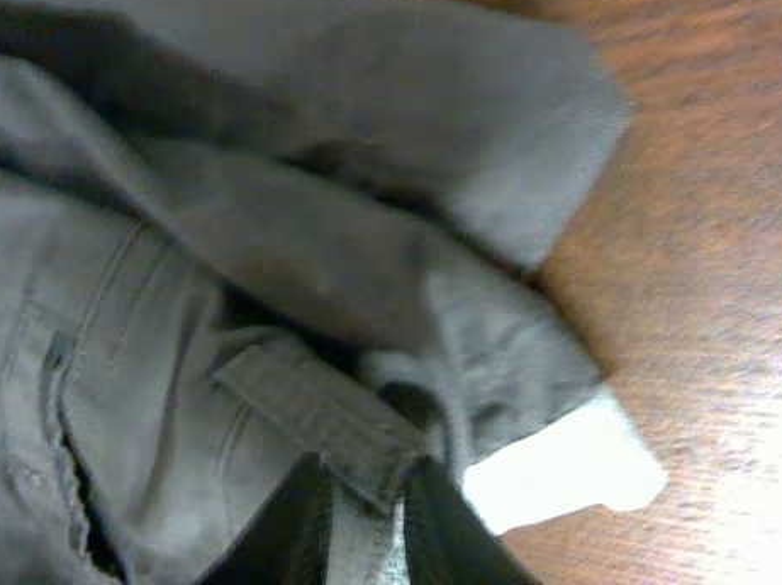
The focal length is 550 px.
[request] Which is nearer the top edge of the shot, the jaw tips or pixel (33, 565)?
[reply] the jaw tips
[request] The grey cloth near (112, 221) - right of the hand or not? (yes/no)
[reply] no
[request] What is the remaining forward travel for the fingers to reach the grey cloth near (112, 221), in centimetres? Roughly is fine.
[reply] about 6 cm
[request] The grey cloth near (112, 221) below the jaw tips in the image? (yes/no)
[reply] no
